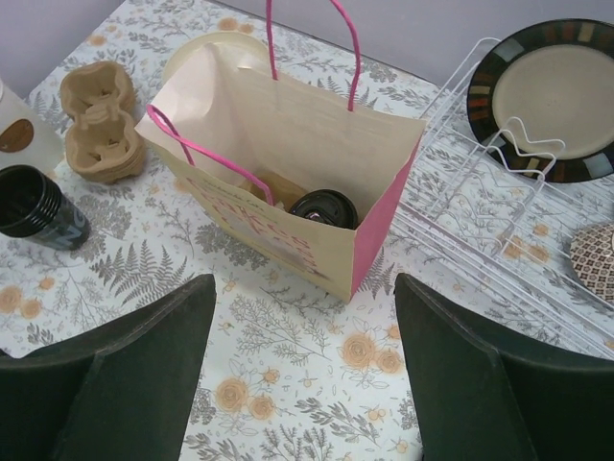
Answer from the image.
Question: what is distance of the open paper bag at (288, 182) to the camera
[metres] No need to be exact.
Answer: 0.54

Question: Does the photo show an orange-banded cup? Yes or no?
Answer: No.

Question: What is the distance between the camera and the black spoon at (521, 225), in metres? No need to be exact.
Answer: Black spoon not found.

